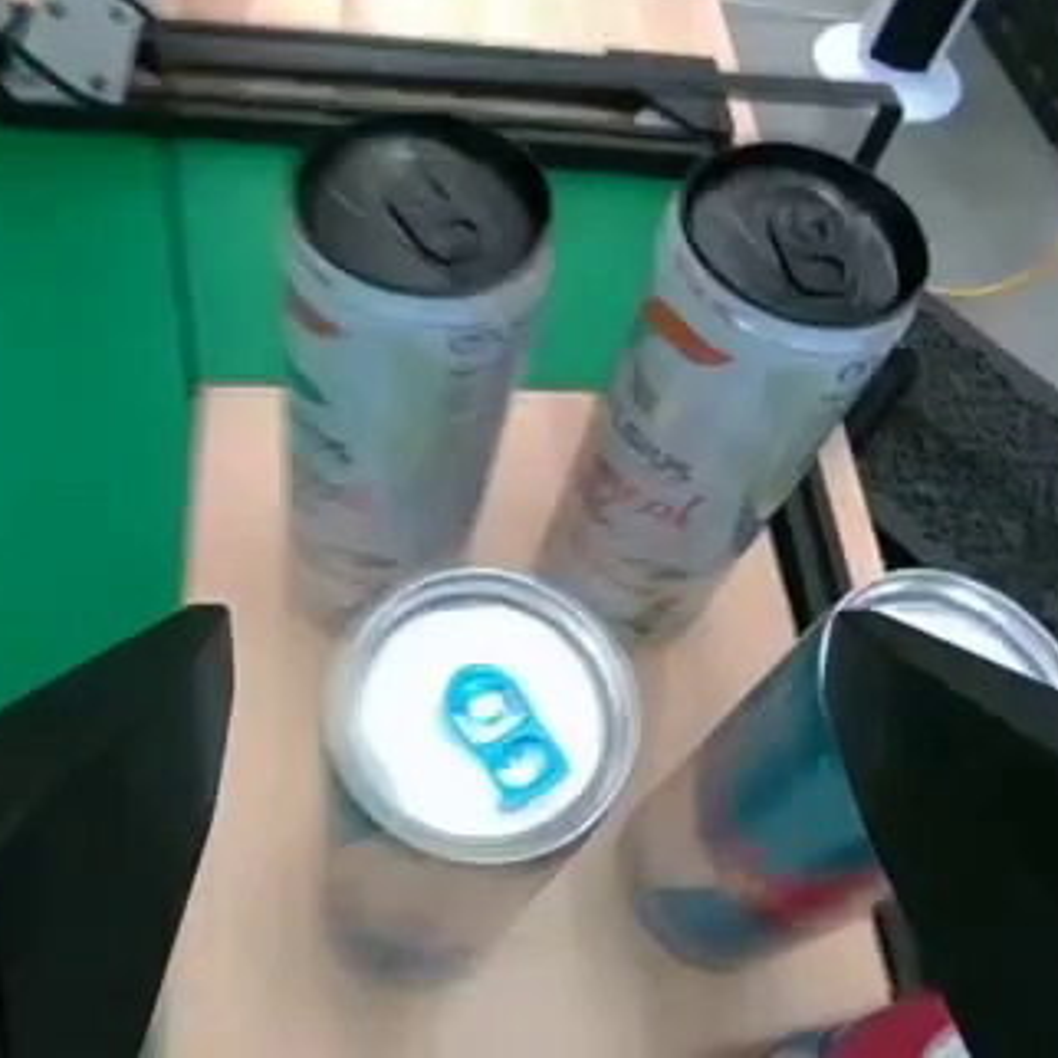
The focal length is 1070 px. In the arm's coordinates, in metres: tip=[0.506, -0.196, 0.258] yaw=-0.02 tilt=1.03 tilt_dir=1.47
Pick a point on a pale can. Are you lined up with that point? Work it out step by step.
Pale can: pixel (418, 188)
Where the gripper would land if lowered straight down: (432, 879)
Error right in the picture ~ -0.009 m
Error up in the picture ~ 0.132 m
Picture right, in the arm's axes = (cos(yaw), sin(yaw)) = (cos(-0.02), sin(-0.02)) = (1.000, -0.020)
Picture up, in the arm's axes = (-sin(yaw), cos(yaw)) = (0.020, 1.000)
Move = error right * picture right + error up * picture up = -0.009 * (1.000, -0.020) + 0.132 * (0.020, 1.000) = (-0.006, 0.132) m
New position = tip + move = (0.506, -0.196) + (-0.006, 0.132) = (0.500, -0.064) m
Distance to move = sqrt((-0.006)**2 + 0.132**2) = 0.132 m
Lined up (within 0.02 m)? 0.132 >= 0.02, so no
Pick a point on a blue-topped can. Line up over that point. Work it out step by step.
Blue-topped can: pixel (478, 714)
Where the gripper would land if lowered straight down: (432, 879)
Error right in the picture ~ 0.007 m
Error up in the picture ~ 0.027 m
Picture right, in the arm's axes = (cos(yaw), sin(yaw)) = (cos(-0.02), sin(-0.02)) = (1.000, -0.020)
Picture up, in the arm's axes = (-sin(yaw), cos(yaw)) = (0.020, 1.000)
Move = error right * picture right + error up * picture up = 0.007 * (1.000, -0.020) + 0.027 * (0.020, 1.000) = (0.008, 0.027) m
New position = tip + move = (0.506, -0.196) + (0.008, 0.027) = (0.514, -0.169) m
Distance to move = sqrt(0.008**2 + 0.027**2) = 0.028 m
Lined up to begin with (within 0.02 m)? 0.028 >= 0.02, so no
